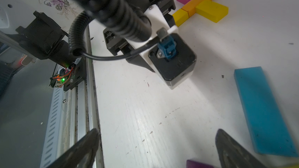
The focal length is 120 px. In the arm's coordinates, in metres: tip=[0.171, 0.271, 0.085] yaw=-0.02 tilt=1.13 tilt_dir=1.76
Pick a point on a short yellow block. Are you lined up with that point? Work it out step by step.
Short yellow block: at (180, 17)
Spot straight below the gripper: (178, 144)
Gap right in the image ≈ 0.036 m
Gap up in the image ≈ 0.229 m
Image right, in the arm's axes = (cos(yaw), sin(yaw)) = (cos(-0.02), sin(-0.02)) = (1.000, -0.020)
Image up, in the arm's axes = (-sin(yaw), cos(yaw)) = (0.020, 1.000)
Move = gap right × image right + gap up × image up = 0.036 × (1.000, -0.020) + 0.229 × (0.020, 1.000) = (0.041, 0.228) m
Target = tip + move = (0.171, 0.271) + (0.041, 0.228) = (0.212, 0.499) m
Length of the move = √(0.041² + 0.228²) = 0.232 m
Lined up (within 0.02 m)? 0.232 ≥ 0.02, so no
